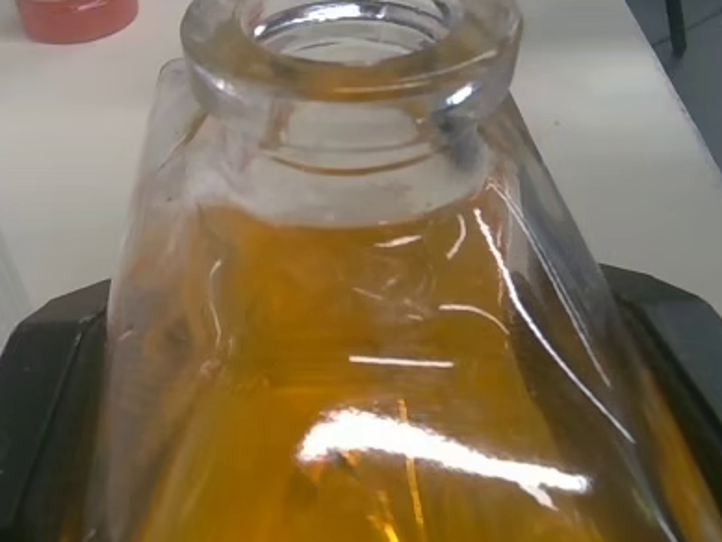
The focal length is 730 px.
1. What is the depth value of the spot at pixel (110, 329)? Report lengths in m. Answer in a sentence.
The spot at pixel (110, 329) has a depth from the camera of 0.068 m.
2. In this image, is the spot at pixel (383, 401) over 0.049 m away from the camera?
Yes
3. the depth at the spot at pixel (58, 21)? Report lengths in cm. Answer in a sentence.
Relative to the camera, the spot at pixel (58, 21) sits at a depth of 33.9 cm.
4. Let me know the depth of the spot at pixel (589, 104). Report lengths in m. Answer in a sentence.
The spot at pixel (589, 104) has a depth from the camera of 0.300 m.
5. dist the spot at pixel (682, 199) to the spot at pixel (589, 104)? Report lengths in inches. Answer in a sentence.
From the spot at pixel (682, 199) to the spot at pixel (589, 104) it is 2.4 in.
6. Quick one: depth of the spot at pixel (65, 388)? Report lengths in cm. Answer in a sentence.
Measured from the camera, the spot at pixel (65, 388) is 6.0 cm away.
